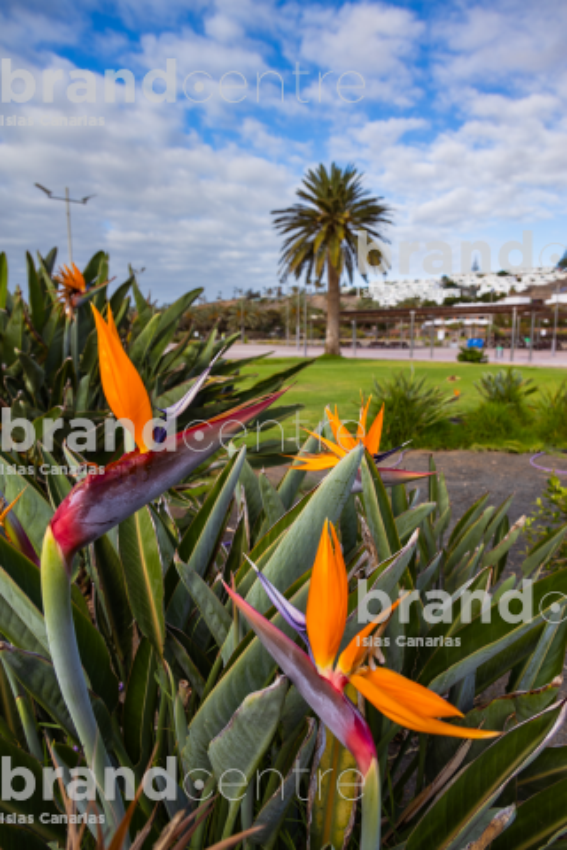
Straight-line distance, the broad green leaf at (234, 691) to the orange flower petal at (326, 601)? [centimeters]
13.8cm

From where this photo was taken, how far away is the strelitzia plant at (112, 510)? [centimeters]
44.7cm

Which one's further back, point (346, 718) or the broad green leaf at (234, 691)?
The broad green leaf at (234, 691)

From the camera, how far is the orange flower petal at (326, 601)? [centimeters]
46.6cm

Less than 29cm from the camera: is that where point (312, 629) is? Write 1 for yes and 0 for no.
0

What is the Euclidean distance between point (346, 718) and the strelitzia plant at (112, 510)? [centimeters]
23.4cm

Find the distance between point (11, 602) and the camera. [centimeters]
56.6cm

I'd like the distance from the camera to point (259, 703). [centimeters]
48.7cm

